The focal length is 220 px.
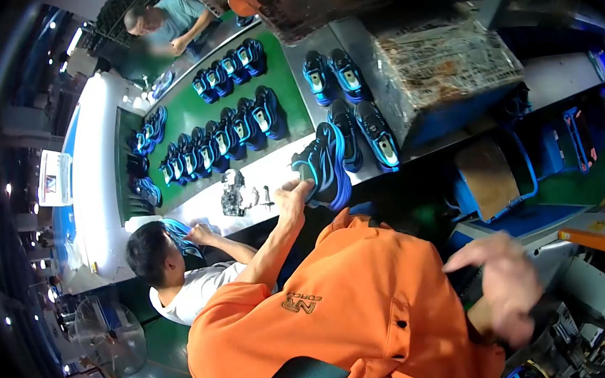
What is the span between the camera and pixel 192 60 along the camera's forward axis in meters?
1.19

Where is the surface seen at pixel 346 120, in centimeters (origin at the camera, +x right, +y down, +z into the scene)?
(14.3, -22.7, 70.1)

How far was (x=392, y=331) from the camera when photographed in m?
0.18

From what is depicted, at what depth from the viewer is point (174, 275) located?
2.238 ft

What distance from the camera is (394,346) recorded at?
165 mm

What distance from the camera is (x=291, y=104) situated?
0.91 metres

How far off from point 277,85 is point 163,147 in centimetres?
87.4

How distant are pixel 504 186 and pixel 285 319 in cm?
111.5

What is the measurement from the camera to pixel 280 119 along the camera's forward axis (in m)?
0.90

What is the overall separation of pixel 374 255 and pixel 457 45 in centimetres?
44.3

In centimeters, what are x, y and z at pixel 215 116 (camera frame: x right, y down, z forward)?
(-43.5, -36.0, 100.9)

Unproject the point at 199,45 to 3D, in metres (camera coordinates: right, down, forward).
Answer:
(-0.719, -0.965, 1.166)

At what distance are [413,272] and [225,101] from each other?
1.08m

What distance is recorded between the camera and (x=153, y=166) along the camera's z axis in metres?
1.26

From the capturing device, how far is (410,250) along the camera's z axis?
353mm

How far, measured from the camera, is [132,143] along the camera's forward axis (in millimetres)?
1191
